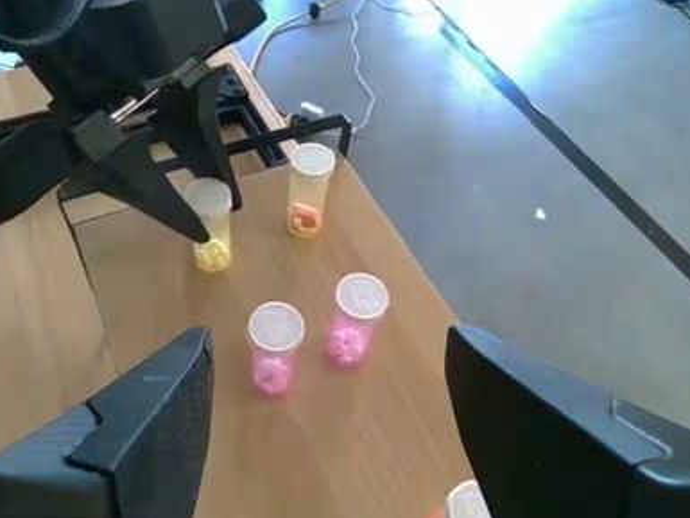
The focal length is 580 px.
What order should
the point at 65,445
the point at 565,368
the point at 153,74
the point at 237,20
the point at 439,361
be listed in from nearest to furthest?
the point at 65,445, the point at 153,74, the point at 237,20, the point at 439,361, the point at 565,368

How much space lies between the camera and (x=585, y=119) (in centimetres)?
205.5

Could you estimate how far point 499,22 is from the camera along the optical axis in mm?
2348

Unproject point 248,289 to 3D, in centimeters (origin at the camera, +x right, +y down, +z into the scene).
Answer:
(-6.0, 1.8, 35.1)

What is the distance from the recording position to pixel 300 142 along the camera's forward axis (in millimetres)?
440

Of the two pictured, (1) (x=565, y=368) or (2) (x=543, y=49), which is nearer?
(1) (x=565, y=368)

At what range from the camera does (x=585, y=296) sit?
1611mm

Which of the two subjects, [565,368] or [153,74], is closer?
[153,74]

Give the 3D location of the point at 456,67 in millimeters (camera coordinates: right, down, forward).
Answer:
(395, -695, 2140)

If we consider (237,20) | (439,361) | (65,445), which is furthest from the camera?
(439,361)

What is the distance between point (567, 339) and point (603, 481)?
1.558 metres

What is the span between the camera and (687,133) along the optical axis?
6.816 ft

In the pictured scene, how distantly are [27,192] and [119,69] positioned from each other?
0.076 m

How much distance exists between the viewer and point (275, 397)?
315 millimetres

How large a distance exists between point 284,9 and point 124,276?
2.125m

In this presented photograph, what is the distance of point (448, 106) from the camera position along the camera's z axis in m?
1.998

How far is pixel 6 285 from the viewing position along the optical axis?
48.9 centimetres

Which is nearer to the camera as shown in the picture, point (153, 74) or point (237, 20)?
point (153, 74)

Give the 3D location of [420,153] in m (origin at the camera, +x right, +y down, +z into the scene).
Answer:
(0.230, -0.332, 1.850)

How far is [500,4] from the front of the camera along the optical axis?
7.937ft

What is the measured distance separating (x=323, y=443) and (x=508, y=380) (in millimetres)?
235

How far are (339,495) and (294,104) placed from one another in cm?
173.9

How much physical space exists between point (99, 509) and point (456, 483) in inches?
10.97
